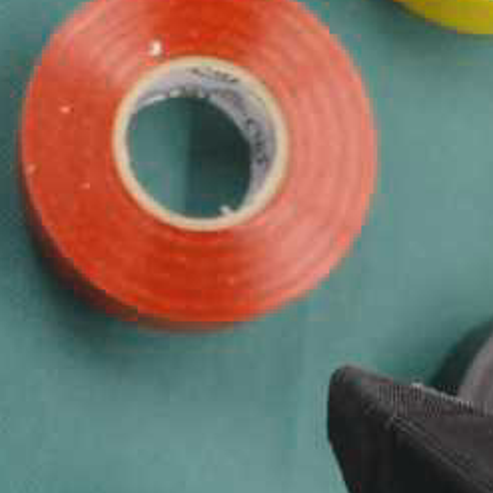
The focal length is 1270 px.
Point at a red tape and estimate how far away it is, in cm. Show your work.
Location: (210, 34)
Endpoints: (20, 149), (376, 149)
Size in the image = 376 - 20 = 356 px
True size ~ 7.4 cm
Distance = focal length * true size / size in the image = 1270 * 7.4 / 356 = 26.4 cm
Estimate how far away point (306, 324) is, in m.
0.276
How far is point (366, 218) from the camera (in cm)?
28.1
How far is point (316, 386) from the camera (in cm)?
27.4
